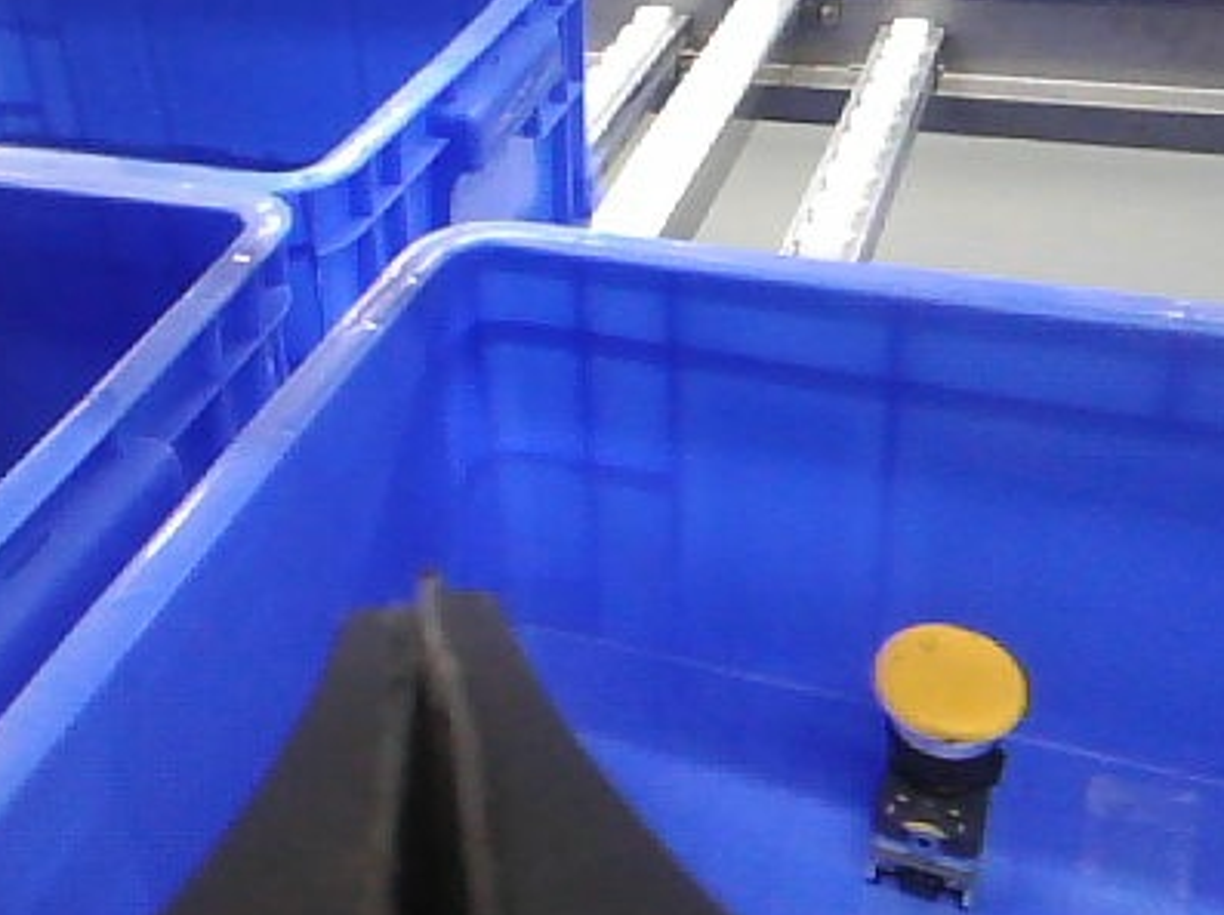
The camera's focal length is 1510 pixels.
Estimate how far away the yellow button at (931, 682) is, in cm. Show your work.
Actual size ≈ 3.8 cm
Opposite edges: (877, 682), (1028, 682)
Size in the image = 1028 - 877 = 151 px
Depth = focal length * actual size / size in the image = 1510 * 3.8 / 151 = 38.0 cm
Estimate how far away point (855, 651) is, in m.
0.487
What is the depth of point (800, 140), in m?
1.037
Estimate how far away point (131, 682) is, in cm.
33.0
